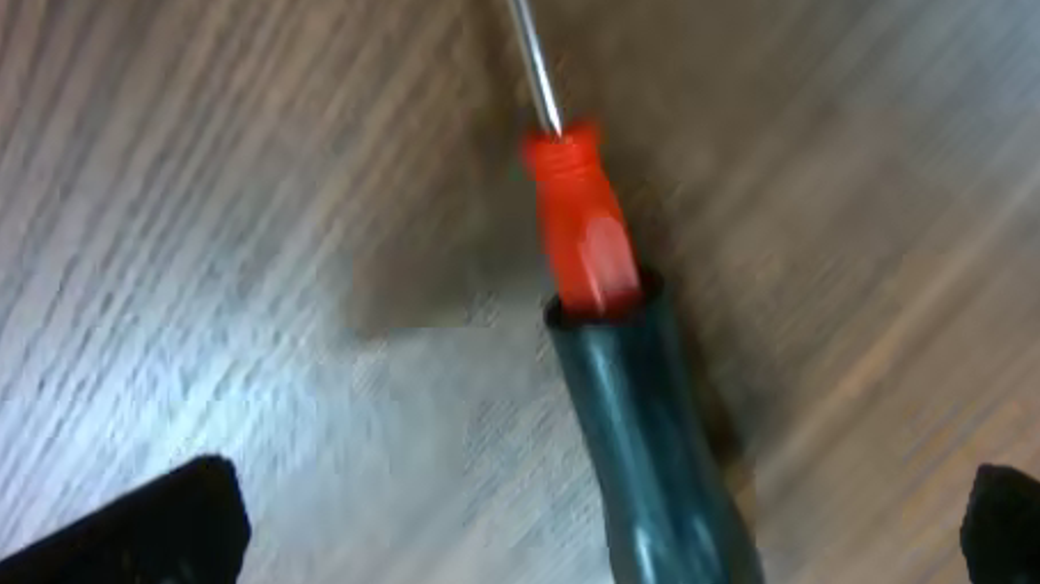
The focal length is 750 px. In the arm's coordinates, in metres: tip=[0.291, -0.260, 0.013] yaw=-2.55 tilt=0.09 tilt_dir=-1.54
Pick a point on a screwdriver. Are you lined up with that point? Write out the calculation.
Screwdriver: pixel (621, 365)
Where the gripper would land: (598, 446)
Offset right in the picture ≈ 0.003 m
Offset up in the picture ≈ 0.014 m
Picture right, in the arm's axes = (cos(yaw), sin(yaw)) = (cos(-2.55), sin(-2.55)) = (-0.830, -0.558)
Picture up, in the arm's axes = (-sin(yaw), cos(yaw)) = (0.558, -0.830)
Move = offset right * picture right + offset up * picture up = 0.003 * (-0.830, -0.558) + 0.014 * (0.558, -0.830) = (0.005, -0.013) m
Target = tip + move = (0.291, -0.260) + (0.005, -0.013) = (0.296, -0.273) m
Distance to move = sqrt(0.005^2 + (-0.013)^2) = 0.014 m
Lined up (within 0.02 m)? 0.014 < 0.02, so yes
